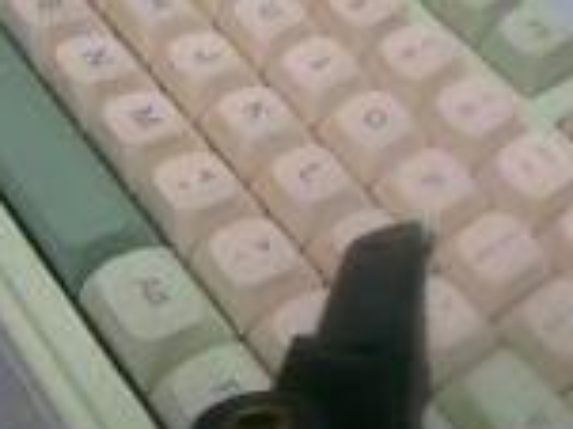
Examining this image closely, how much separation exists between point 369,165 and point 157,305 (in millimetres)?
50

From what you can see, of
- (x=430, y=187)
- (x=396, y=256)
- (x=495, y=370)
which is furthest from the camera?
(x=430, y=187)

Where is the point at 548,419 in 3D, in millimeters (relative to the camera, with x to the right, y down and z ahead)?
(43, 34, 130)

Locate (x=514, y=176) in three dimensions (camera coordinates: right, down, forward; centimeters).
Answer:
(4.5, -0.8, 15.9)

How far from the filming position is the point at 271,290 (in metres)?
0.146

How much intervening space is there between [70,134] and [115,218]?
0.023 meters

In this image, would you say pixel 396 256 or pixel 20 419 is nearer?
pixel 396 256

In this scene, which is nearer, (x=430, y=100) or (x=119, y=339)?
(x=119, y=339)

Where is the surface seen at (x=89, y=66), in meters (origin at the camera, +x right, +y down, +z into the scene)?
(-0.037, -0.029, 0.178)

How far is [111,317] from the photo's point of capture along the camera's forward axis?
5.68 inches

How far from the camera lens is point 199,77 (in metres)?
0.177

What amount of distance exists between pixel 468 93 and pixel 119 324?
8.4 cm

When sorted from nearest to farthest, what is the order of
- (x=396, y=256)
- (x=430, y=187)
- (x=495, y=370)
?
1. (x=396, y=256)
2. (x=495, y=370)
3. (x=430, y=187)

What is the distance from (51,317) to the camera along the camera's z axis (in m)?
0.151

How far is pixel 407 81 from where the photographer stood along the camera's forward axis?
176 mm

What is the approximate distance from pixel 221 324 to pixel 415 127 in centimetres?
5.7

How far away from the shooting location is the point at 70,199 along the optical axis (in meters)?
0.158

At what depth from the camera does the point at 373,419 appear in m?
0.075

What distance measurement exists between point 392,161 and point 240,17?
0.162 feet

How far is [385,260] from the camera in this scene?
9.5 centimetres

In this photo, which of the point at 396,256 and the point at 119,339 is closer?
the point at 396,256

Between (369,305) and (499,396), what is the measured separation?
0.058 metres

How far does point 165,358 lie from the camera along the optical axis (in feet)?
0.458
